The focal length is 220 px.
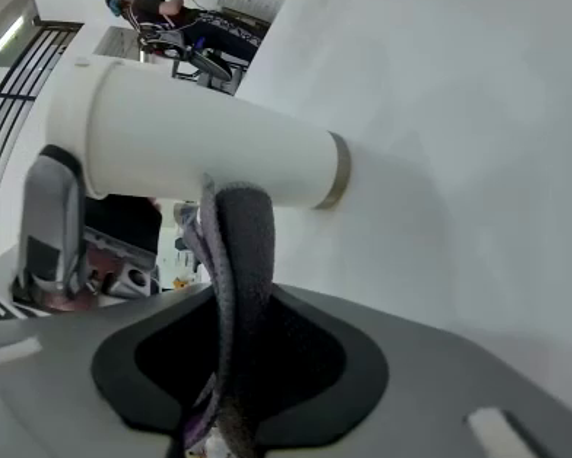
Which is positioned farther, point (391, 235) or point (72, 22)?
point (72, 22)

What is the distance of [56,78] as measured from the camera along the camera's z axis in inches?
55.24

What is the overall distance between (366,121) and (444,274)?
4.14 inches

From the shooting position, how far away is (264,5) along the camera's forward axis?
168.4 centimetres

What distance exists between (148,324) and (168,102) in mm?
100

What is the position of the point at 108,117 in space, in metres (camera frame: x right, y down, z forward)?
(-0.083, -0.050, 0.074)

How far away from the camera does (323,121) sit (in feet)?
0.594

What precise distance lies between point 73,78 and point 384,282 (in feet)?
0.674

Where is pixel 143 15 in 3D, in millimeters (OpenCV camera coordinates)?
(-1029, -1569, 931)

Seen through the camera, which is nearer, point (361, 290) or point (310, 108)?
point (361, 290)

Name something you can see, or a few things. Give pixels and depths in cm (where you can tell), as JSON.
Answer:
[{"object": "cup", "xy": [206, 153], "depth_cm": 10.6}, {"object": "folded cloth", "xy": [238, 296]}]

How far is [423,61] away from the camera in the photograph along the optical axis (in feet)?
0.317

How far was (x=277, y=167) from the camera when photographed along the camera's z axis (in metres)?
0.128

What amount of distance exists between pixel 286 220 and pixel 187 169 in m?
0.137

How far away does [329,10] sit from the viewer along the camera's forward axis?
16.0 cm

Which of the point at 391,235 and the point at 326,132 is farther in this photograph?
the point at 326,132

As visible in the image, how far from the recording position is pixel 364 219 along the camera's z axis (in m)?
0.146

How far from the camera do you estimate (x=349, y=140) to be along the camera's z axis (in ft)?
0.508
